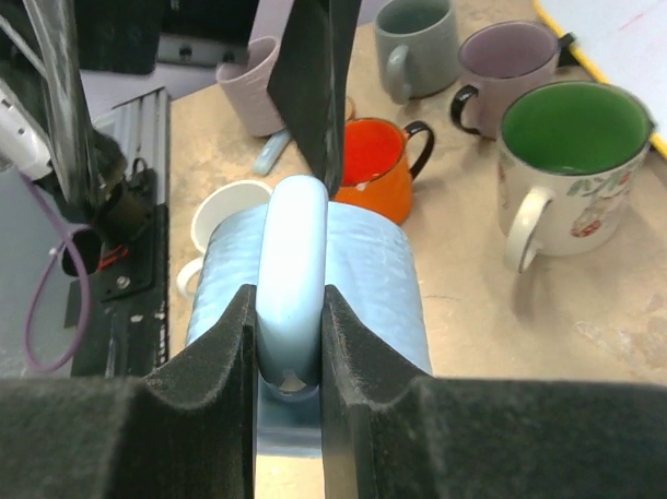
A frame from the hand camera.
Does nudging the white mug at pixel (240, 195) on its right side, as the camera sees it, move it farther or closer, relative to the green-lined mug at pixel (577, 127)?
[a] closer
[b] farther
b
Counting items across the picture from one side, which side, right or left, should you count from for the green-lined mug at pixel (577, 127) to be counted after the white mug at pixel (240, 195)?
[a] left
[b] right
a
